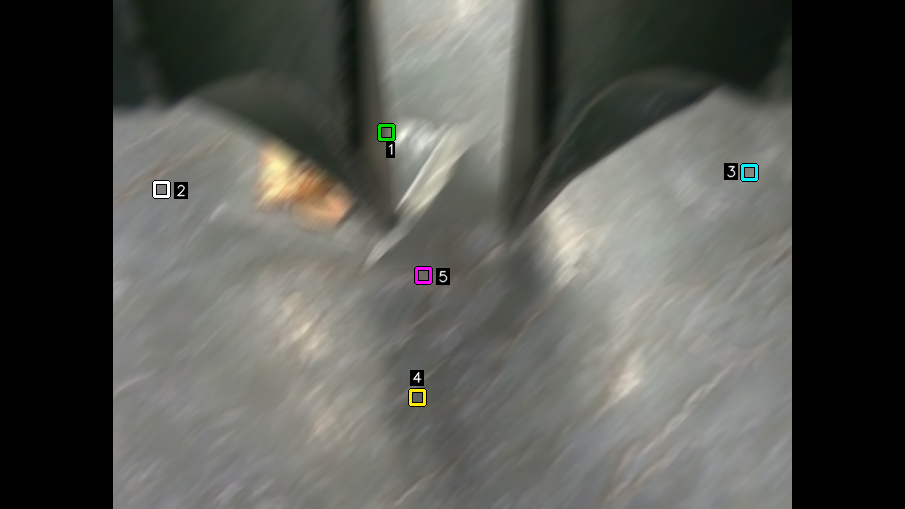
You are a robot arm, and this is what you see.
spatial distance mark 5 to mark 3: 0.090 metres
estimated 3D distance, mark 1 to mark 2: 0.065 metres
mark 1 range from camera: 0.135 metres
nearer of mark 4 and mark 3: Mark 4
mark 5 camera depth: 0.148 metres
